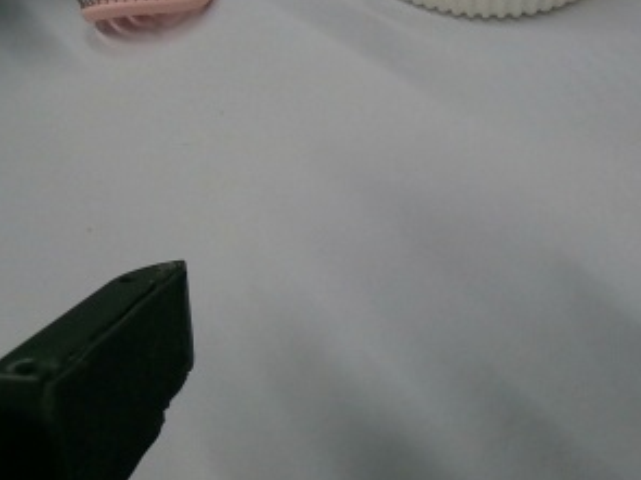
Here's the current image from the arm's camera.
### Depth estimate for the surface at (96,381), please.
About 6.4 centimeters.

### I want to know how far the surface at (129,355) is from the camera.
Somewhere near 7.1 centimeters.

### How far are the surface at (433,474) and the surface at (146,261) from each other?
I get 11.9 centimeters.

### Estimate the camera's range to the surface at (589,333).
It's roughly 12.8 centimeters from the lens.

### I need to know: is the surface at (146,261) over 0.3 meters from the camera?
no

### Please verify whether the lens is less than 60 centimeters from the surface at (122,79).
yes

